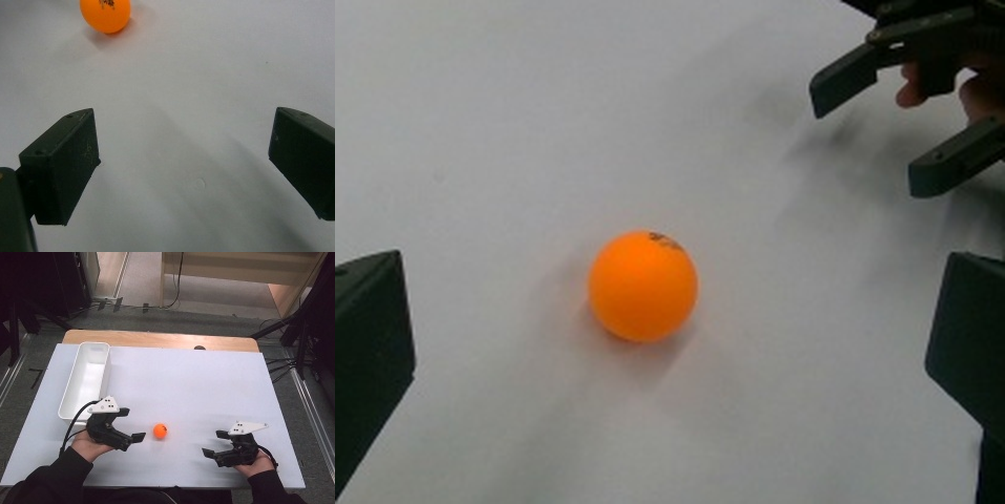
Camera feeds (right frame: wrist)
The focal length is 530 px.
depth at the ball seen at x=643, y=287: 17.7 cm
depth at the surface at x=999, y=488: 21.7 cm
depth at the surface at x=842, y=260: 27.3 cm
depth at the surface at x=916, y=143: 37.0 cm
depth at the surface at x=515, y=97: 26.6 cm
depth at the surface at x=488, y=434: 16.2 cm
